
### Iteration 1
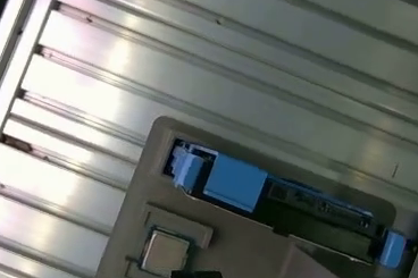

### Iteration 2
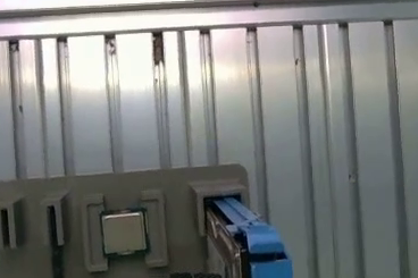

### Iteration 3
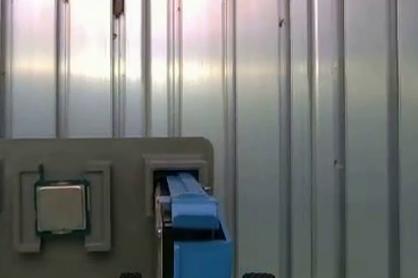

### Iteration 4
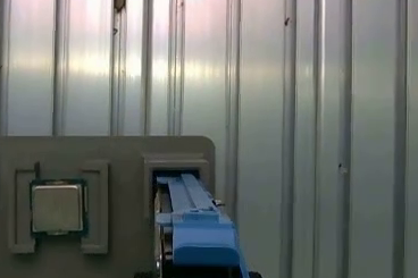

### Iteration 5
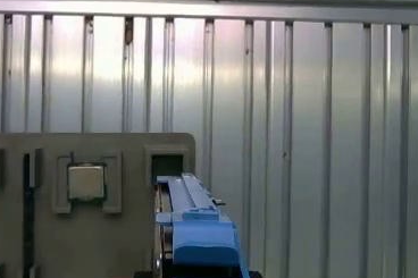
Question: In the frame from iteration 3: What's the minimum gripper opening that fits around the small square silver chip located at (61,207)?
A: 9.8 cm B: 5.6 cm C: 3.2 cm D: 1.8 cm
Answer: C

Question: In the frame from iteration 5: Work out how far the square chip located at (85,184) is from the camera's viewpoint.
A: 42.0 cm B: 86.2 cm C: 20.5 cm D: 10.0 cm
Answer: A

